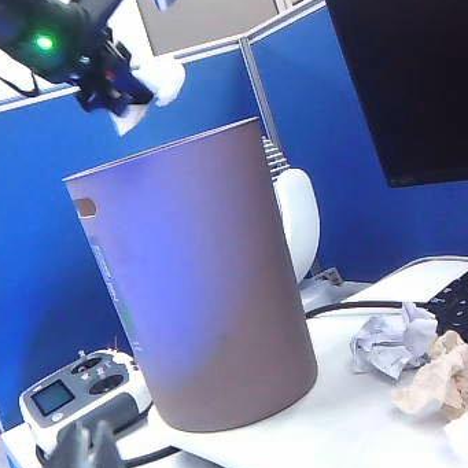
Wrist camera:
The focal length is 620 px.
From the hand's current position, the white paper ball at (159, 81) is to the right.
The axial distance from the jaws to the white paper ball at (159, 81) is 427 millimeters.
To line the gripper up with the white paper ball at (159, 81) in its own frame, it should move 11 millimeters right and 115 millimeters down.
